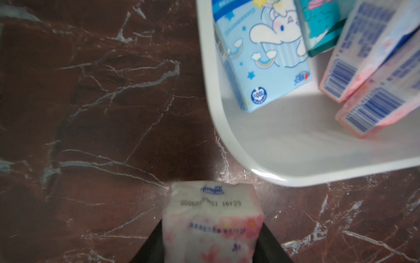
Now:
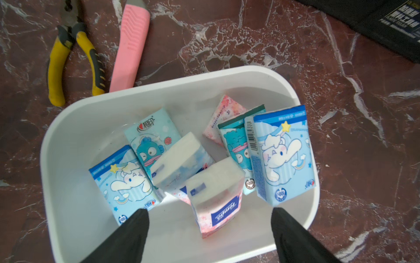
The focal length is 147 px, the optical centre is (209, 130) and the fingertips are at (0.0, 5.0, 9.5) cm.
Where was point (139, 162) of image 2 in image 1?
[295, 1]
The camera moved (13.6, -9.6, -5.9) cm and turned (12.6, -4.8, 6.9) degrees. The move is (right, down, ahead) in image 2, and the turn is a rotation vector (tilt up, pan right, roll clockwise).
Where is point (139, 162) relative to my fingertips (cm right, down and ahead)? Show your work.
In image 1: (295, 1)
Lens distortion: small
Without the rotation = (295, 1) rotated by (-12.6, 4.8, -6.9) degrees = (284, 37)
Shift in x = 284 - 139 = 145 px
Pixels from centre = 284 - 209 = 75 px
Depth = (focal length * move right - pixels from centre * move ahead) / shift = (147 * 13.6 - 75 * (-5.9)) / 145 = (1999.2 - (-442.5)) / 145 = 2441.7 / 145 = 16.8 cm
Right of the camera ~ -8.1 cm
Down from the camera ~ 3.4 cm
From the fingertips = (right, down, depth) - fingertips = (-8.1, 3.4, 16.8) - (0.0, 5.0, 9.5) = (-8.1, -1.6, 7.3) cm
Between the fingers? no
